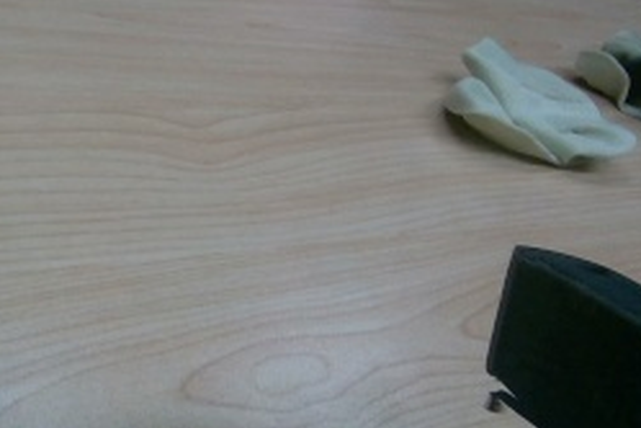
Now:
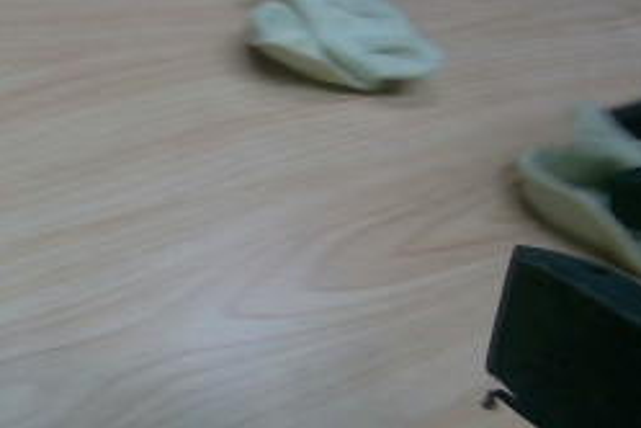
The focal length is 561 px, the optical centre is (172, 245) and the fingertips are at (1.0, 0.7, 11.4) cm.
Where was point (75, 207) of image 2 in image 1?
[323, 228]
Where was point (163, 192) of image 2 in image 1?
[392, 226]
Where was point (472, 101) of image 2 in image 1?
out of view
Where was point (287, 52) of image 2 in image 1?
[492, 123]
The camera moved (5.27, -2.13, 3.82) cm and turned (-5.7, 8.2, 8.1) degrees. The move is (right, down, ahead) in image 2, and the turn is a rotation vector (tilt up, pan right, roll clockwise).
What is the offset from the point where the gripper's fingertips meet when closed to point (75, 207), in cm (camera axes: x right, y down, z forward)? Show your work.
Same point in image 1: (323, 228)
Lens distortion: small
Without the rotation = (323, 228) rotated by (5.7, -8.2, -8.1) degrees = (233, 158)
Parallax in x = 233 − 75 = 158 px
Pixels from centre = 233 − 172 = 61 px
Depth = (focal length × move right − pixels from centre × move ahead) / parallax = (561 × 5.27 − 61 × 3.82) / 158 = (2956.47 − 233.02) / 158 = 2723.45 / 158 = 17.2 cm
Right of the camera = (x − centre x) × depth / focal length = (75 − 172) × 17.2 / 561 = -3.0 cm
Down from the camera = (y − centre y) × depth / focal length = (207 − 245) × 17.2 / 561 = -1.2 cm
Offset = (right, down, depth) − fingertips = (-3.0, -1.2, 17.2) − (1.0, 0.7, 11.4) = (-4.0, -1.9, 5.8) cm
Between the fingers? no
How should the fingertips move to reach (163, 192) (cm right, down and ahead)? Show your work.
Same point in image 1: (392, 226)
Lens distortion: small
Without the rotation = (392, 226) rotated by (5.7, -8.2, -8.1) degrees = (297, 148)
Parallax in x = 297 − 163 = 134 px
Pixels from centre = 297 − 172 = 125 px
Depth = (focal length × move right − pixels from centre × move ahead) / parallax = (561 × 5.27 − 125 × 3.82) / 134 = (2956.47 − 477.5) / 134 = 2478.97 / 134 = 18.5 cm
Right of the camera = (x − centre x) × depth / focal length = (163 − 172) × 18.5 / 561 = -0.3 cm
Down from the camera = (y − centre y) × depth / focal length = (192 − 245) × 18.5 / 561 = -1.7 cm
Offset = (right, down, depth) − fingertips = (-0.3, -1.7, 18.5) − (1.0, 0.7, 11.4) = (-1.3, -2.4, 7.1) cm
Between the fingers? no
